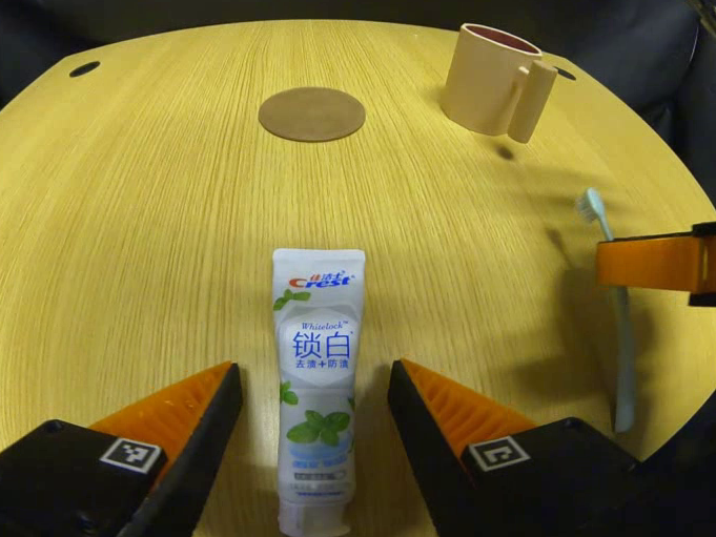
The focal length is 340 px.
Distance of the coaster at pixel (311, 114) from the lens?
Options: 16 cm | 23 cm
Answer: 23 cm
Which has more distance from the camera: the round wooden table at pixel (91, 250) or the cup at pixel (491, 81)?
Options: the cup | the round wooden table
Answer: the cup
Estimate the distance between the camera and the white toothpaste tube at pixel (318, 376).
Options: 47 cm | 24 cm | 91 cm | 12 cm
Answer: 12 cm
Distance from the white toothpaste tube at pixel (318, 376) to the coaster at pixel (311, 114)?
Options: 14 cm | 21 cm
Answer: 21 cm
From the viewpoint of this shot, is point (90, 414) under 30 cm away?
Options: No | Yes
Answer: Yes
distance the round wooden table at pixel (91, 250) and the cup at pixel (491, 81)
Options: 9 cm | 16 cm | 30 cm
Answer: 30 cm
